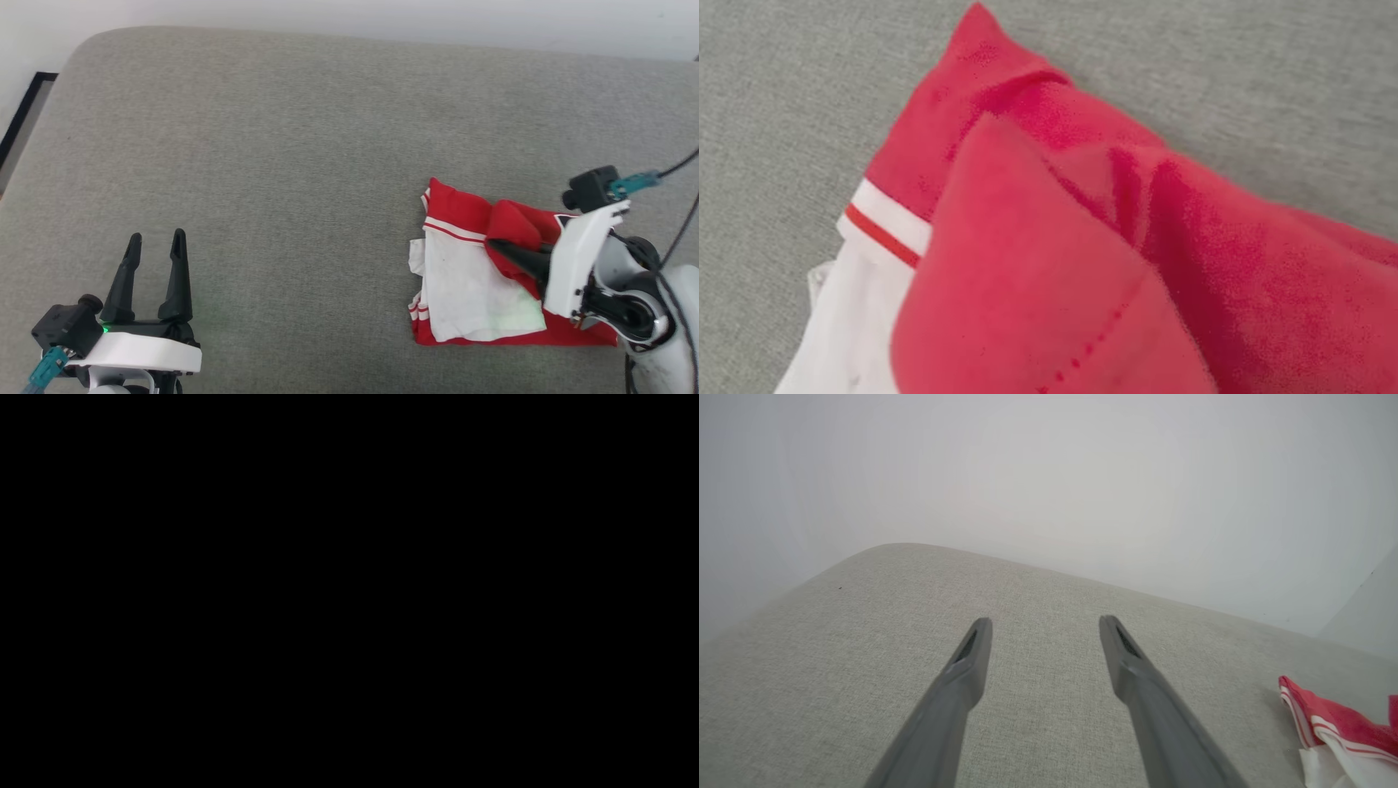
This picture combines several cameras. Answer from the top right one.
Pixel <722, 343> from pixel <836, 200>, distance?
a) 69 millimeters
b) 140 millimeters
a)
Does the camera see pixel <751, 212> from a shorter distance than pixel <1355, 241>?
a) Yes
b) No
b)
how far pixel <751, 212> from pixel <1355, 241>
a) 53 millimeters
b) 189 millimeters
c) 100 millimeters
b)
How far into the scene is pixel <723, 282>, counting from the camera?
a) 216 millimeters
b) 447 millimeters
a)
